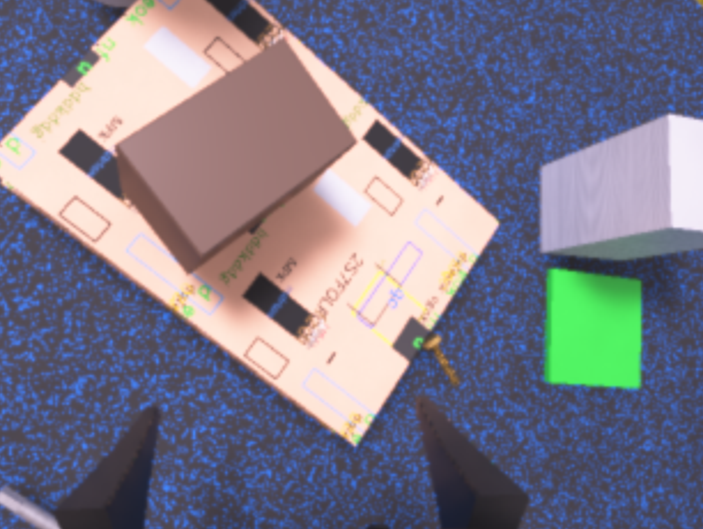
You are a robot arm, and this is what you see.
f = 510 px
Of the tile at <593, 330> and pixel <276, 424>, the camera is closer to pixel <276, 424>.
The real-world distance between the block at <230, 155> and the book at <297, 270> is approximately 7 cm.
From the viewpoint of this photo, the block at <230, 155> is 16 cm away.
The distance separating the bolt at <439, 357> and the tile at <593, 330> is roughly 10 cm.
The book at <297, 270> sits 22 cm from the camera.
The range from the camera to the bolt at <439, 357> is 27 cm.
In this photo, of pixel <281, 143> and pixel <214, 500>, the one closer to the camera is pixel <281, 143>.
The picture puts pixel <251, 272> at a depth of 21 cm.
